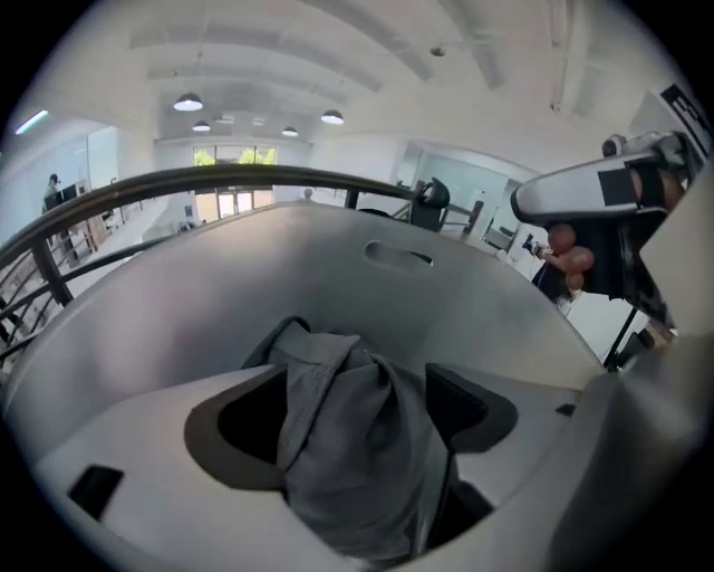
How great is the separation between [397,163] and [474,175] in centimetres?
219.8

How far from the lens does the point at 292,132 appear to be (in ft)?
14.604

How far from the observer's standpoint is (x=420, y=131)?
297.9 centimetres

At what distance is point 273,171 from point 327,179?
9.64 inches

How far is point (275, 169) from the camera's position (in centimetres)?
53.4

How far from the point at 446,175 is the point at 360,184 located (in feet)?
16.301

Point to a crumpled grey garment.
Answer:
(358, 458)

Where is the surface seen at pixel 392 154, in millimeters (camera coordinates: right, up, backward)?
(862, 3377, -3754)

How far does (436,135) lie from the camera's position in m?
2.794

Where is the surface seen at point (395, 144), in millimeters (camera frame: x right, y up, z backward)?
(935, 3583, -3580)

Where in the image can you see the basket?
(212,279)

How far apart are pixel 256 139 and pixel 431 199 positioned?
677.6 cm

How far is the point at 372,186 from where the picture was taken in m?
0.872

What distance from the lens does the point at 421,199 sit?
843mm

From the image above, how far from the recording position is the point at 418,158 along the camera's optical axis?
14.233 feet

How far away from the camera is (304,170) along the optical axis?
0.612 m
